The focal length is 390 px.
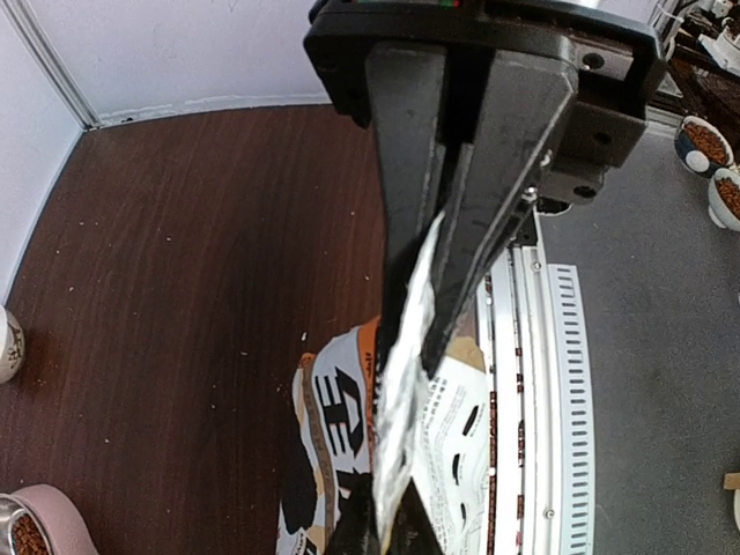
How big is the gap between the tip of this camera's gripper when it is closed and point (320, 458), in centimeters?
10.7

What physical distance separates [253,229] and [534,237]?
1.124ft

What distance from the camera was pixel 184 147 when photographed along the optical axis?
525 millimetres

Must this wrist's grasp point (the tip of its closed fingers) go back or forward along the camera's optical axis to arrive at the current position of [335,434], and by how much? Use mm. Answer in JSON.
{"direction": "forward", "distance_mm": 85}

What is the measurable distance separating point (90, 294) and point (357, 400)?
1.530 feet

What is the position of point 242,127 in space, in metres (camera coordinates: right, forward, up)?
(-0.211, 0.536, 0.247)

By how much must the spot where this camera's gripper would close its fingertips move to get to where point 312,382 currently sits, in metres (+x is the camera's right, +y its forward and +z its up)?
(-0.036, 0.103, 0.005)

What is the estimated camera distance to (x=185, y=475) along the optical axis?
0.343 m

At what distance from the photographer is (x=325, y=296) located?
0.423m

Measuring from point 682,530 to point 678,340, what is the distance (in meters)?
0.235

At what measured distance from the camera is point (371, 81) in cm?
8.4

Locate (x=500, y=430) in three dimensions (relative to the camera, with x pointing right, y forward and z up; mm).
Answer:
(121, 363, -142)

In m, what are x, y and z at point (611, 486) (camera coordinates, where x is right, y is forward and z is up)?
(0.245, 0.328, -0.209)

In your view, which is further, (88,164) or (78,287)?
(88,164)

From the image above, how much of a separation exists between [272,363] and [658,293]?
18.81 inches

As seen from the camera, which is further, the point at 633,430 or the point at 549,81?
the point at 633,430

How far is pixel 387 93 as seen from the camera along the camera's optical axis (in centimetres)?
8.4

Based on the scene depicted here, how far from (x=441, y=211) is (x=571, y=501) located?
38.0 cm

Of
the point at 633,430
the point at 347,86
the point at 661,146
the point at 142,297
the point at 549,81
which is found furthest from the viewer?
the point at 661,146

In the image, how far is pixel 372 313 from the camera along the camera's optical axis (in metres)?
0.415

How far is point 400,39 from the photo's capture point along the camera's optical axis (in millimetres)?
83

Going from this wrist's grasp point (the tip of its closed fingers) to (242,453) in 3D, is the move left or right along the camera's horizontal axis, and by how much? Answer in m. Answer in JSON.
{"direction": "left", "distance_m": 0.141}

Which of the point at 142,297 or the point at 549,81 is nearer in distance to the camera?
the point at 549,81

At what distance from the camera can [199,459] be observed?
13.82 inches

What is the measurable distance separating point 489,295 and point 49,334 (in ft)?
1.924

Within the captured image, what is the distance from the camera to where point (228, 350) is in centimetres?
39.8

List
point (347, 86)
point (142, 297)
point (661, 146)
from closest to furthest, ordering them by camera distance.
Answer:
point (347, 86) → point (142, 297) → point (661, 146)
